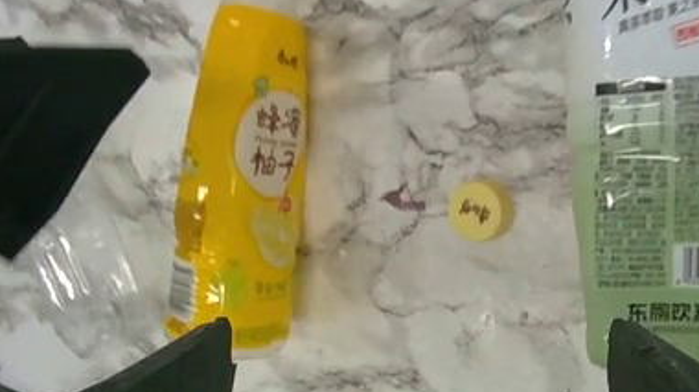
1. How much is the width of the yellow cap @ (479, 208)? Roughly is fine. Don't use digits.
Three centimetres.
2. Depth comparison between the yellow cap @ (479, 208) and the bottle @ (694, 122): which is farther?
The yellow cap.
